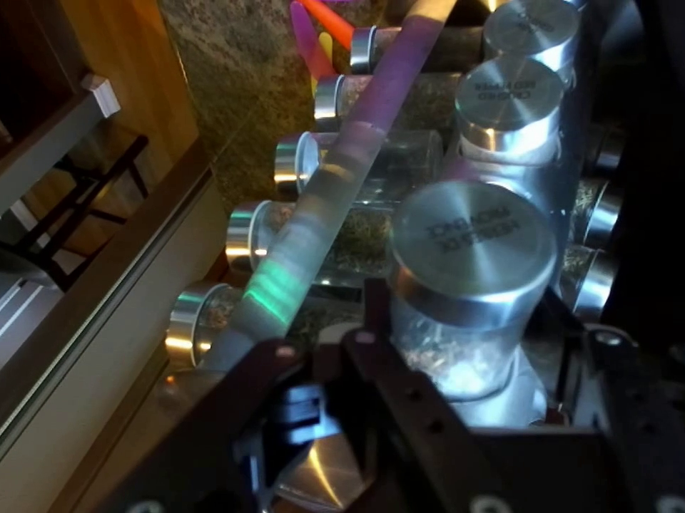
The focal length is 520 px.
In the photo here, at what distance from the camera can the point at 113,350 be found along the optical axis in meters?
0.665

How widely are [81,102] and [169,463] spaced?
2.228 m

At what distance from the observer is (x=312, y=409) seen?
0.118 meters

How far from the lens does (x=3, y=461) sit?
0.599 m

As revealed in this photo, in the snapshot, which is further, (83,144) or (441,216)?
(83,144)

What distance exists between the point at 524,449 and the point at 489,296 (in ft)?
0.128

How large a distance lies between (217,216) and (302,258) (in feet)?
1.998

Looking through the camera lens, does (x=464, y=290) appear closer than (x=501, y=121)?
Yes

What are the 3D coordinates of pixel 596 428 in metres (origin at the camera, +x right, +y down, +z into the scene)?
(0.049, 0.033, 0.099)

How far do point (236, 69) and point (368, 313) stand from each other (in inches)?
17.33

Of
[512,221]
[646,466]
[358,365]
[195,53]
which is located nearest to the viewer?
[646,466]

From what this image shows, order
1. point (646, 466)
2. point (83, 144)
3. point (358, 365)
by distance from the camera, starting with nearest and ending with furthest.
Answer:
point (646, 466) < point (358, 365) < point (83, 144)

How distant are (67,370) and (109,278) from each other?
14.0 cm

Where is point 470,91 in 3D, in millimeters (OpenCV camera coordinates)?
(53, -69, 216)

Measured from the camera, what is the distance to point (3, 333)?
2906mm

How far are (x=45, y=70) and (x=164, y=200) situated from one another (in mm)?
1458

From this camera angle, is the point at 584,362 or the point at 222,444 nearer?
the point at 222,444

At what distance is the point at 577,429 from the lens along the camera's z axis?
0.098 metres

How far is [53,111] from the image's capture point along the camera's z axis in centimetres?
195.8

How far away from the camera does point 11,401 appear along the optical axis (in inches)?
25.21

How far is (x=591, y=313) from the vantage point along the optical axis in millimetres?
222

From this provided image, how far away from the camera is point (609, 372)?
103 mm

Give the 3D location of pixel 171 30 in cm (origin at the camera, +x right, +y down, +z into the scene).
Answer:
(-16.5, -21.9, 51.2)
